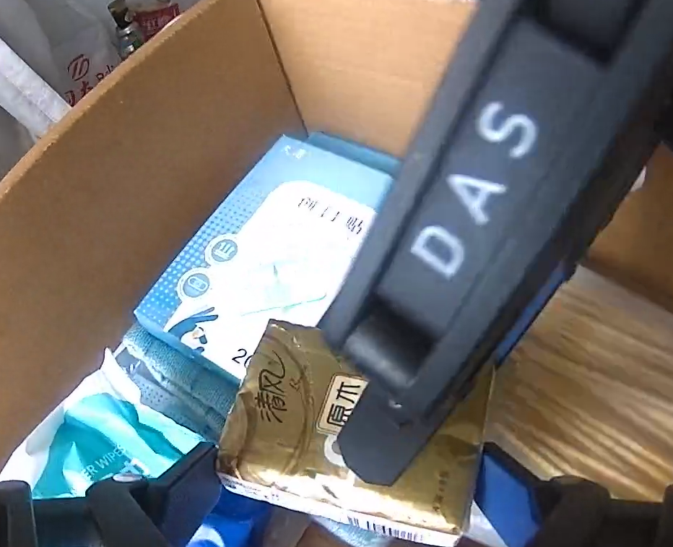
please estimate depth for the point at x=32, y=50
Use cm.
68.8 cm

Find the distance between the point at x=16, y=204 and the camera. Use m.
0.180 m

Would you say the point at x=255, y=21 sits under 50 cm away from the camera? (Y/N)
Y

